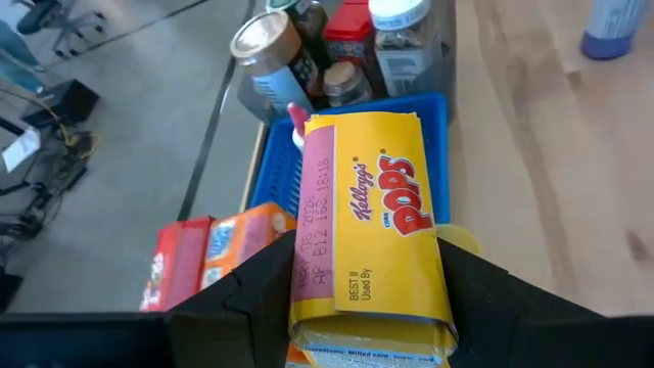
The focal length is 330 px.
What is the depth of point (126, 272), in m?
1.620
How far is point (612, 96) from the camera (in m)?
0.254
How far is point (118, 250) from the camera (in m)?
1.720
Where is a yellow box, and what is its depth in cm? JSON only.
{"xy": [368, 230], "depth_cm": 8.5}
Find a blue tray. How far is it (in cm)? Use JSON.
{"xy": [268, 165], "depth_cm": 28.9}
